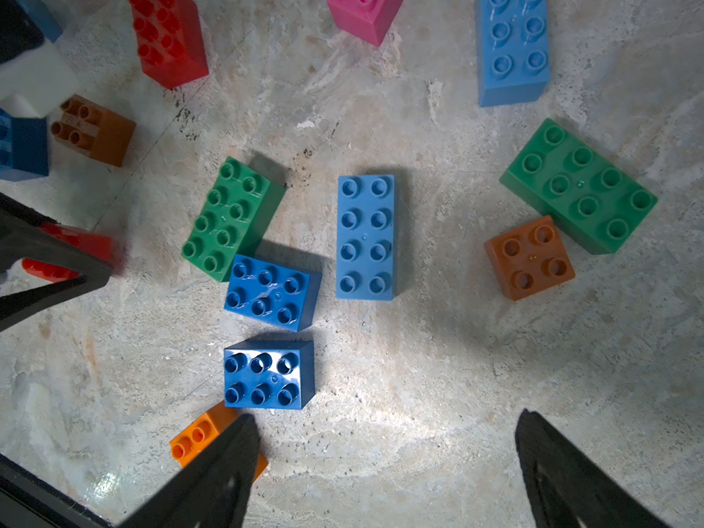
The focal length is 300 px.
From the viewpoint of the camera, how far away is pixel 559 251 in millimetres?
140

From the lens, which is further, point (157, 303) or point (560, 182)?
point (157, 303)

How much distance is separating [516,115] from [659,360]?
5.79 inches

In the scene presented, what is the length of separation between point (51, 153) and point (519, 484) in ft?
1.220

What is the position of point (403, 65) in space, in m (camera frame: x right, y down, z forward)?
(0.032, -0.113, 0.178)

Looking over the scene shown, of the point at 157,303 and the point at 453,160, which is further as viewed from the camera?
the point at 157,303

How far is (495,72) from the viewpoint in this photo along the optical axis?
144 millimetres

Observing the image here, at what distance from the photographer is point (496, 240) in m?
0.146

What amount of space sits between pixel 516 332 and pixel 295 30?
0.221 metres

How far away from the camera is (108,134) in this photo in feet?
0.686

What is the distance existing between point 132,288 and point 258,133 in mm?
131

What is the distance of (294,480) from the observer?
7.49 inches

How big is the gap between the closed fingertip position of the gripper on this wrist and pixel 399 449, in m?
0.099

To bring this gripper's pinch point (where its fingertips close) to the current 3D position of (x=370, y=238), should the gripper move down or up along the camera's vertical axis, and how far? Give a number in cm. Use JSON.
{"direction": "up", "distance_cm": 6.3}

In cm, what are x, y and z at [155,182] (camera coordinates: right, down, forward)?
(-13.3, -5.2, 21.6)

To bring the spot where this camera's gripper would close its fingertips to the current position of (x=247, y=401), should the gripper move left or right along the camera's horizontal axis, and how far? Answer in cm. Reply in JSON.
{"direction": "left", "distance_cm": 6.9}

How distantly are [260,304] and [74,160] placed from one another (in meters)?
0.178

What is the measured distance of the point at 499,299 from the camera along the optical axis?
164 mm

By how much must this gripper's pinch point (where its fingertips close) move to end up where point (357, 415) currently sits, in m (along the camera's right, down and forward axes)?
(-0.005, 0.036, 0.087)

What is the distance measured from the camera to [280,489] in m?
0.192

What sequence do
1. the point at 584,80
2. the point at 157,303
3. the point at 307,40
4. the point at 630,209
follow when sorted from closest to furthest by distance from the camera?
the point at 630,209
the point at 584,80
the point at 307,40
the point at 157,303

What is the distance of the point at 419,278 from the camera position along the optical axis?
0.174 metres

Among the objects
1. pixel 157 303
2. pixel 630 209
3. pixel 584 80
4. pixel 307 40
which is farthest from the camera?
pixel 157 303

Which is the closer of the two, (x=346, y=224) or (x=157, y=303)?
(x=346, y=224)

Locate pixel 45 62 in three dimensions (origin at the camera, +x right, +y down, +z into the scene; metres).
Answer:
(-0.134, -0.083, 0.143)

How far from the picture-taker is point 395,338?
6.98 inches

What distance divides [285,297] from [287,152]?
3.43 inches
